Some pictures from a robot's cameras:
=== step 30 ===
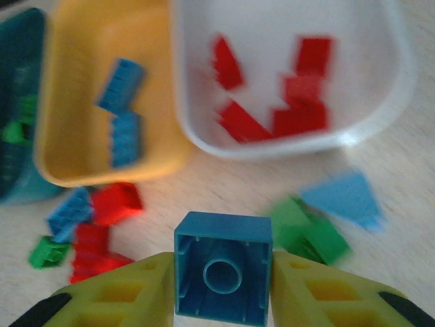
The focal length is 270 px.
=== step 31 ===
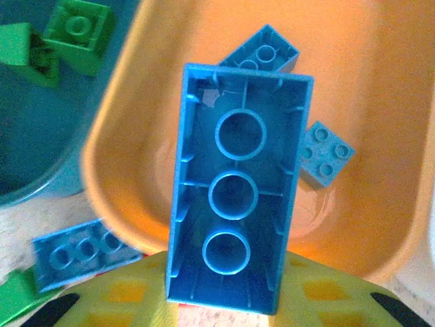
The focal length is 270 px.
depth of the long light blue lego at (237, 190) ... 9 centimeters
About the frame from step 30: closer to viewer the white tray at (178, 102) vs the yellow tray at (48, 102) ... the white tray
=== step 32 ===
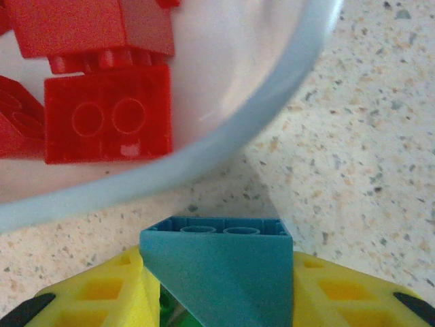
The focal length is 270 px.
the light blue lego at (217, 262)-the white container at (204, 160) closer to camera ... the light blue lego
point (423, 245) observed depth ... 10 centimeters
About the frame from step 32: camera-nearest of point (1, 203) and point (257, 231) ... point (257, 231)
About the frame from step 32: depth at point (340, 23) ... 11 centimeters
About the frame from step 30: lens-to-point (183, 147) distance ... 25 centimeters
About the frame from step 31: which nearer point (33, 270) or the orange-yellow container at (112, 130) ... the orange-yellow container at (112, 130)
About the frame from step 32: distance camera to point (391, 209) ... 10 centimeters
